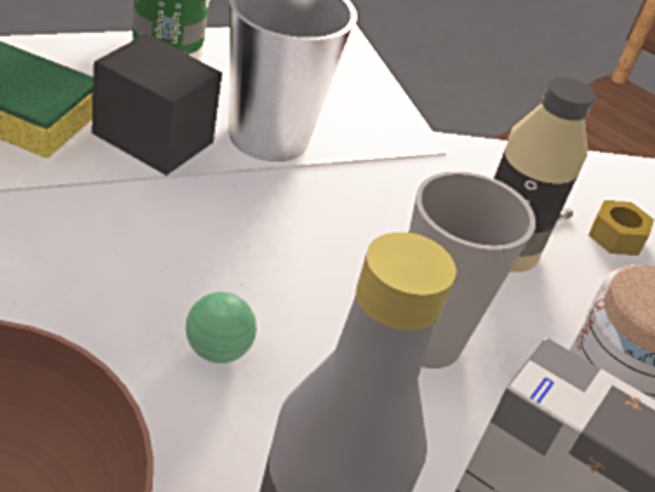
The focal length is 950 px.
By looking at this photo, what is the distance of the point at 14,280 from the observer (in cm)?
59.0

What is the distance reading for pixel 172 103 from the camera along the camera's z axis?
65.0cm

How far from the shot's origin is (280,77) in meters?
0.668

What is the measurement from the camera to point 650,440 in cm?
37.6

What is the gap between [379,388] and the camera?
337 millimetres

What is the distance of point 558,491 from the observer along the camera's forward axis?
1.294 feet

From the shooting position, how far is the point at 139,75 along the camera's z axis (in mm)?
666

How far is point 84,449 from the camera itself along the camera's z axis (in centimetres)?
48.0

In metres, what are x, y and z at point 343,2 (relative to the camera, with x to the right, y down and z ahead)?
(0.011, -0.177, 0.699)

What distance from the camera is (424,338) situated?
1.075ft
